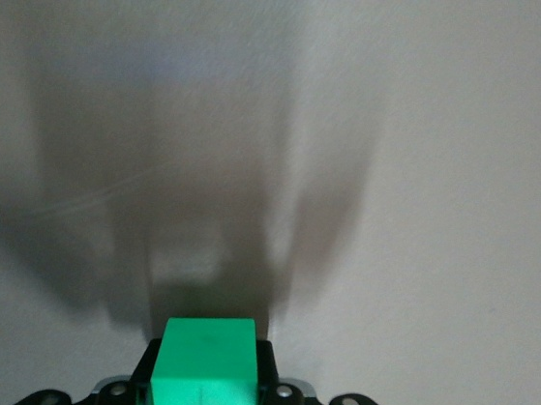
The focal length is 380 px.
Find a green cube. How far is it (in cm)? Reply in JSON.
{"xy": [204, 377], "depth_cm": 11.8}
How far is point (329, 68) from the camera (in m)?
0.124
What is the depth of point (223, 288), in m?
0.158
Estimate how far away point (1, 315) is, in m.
0.159
